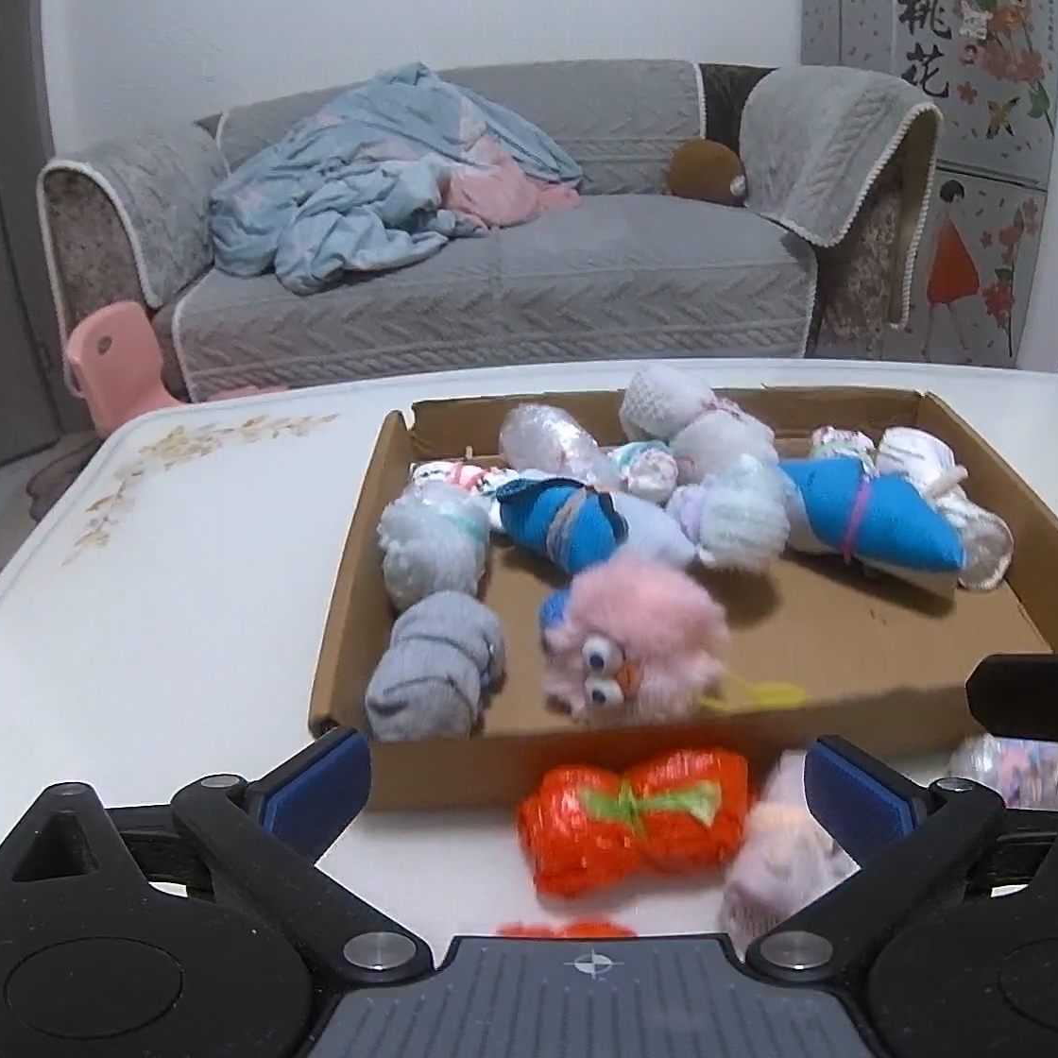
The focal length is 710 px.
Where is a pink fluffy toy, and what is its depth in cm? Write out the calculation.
Pixel: (642, 639)
Opposite edges: (541, 642), (729, 634)
Apparent size = sqrt((729 - 541)**2 + (642 - 634)**2) = 188 px
Actual size ~ 6.8 cm
Distance from the camera = focal length * actual size / apparent size = 710 * 6.8 / 188 = 25.7 cm
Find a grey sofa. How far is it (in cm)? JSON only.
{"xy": [501, 271], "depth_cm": 110.6}
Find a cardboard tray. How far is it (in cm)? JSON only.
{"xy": [354, 602], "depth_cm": 25.5}
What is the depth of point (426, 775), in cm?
22.0
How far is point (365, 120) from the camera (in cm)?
120.6
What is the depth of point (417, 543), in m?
0.278
